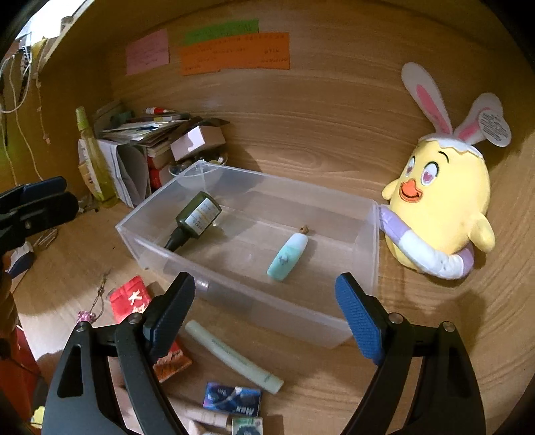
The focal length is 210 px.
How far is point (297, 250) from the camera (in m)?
0.244
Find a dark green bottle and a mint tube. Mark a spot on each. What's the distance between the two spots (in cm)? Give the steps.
Dark green bottle: pixel (197, 218), depth ≈ 25.0 cm
Mint tube: pixel (288, 257), depth ≈ 23.5 cm
Offset in the image plane ≈ 12.0 cm
Depth offset = 25.0 - 23.5 = 1.5 cm
Straight-line distance = √(offset in the image plane² + depth offset²) = √(12.0² + 1.5²) = 12.1 cm
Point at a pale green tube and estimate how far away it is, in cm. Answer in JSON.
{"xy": [234, 356], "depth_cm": 15.3}
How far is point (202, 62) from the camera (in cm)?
27.5
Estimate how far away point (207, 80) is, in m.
0.297
